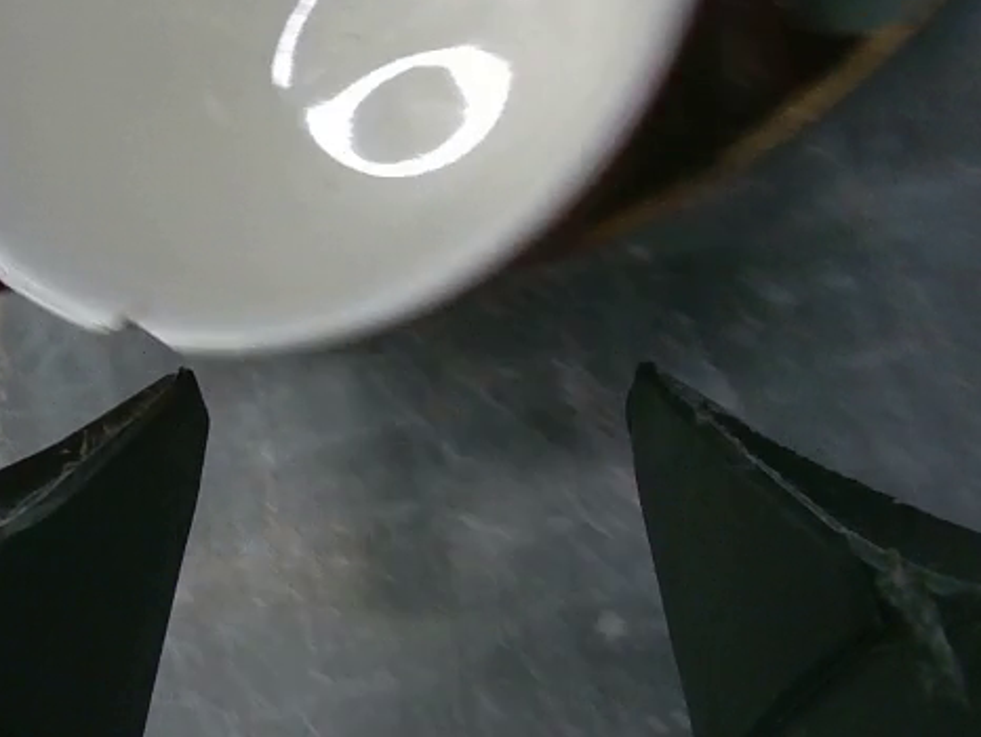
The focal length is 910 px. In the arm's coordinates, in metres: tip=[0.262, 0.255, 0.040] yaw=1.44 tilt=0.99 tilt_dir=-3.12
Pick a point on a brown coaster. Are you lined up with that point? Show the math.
Brown coaster: pixel (792, 66)
Going straight down, the gripper lands at: (457, 387)
Offset right in the image ≈ 0.062 m
Offset up in the image ≈ 0.052 m
Image right, in the arm's axes = (cos(yaw), sin(yaw)) = (cos(1.44), sin(1.44)) = (0.130, 0.991)
Image up, in the arm's axes = (-sin(yaw), cos(yaw)) = (-0.991, 0.130)
Move = offset right × image right + offset up × image up = 0.062 × (0.130, 0.991) + 0.052 × (-0.991, 0.130) = (-0.043, 0.068) m
Goal = tip + move = (0.262, 0.255) + (-0.043, 0.068) = (0.219, 0.323) m
Length of the move = √((-0.043)² + 0.068²) = 0.080 m
Lined up (within 0.02 m)? 0.080 ≥ 0.02, so no
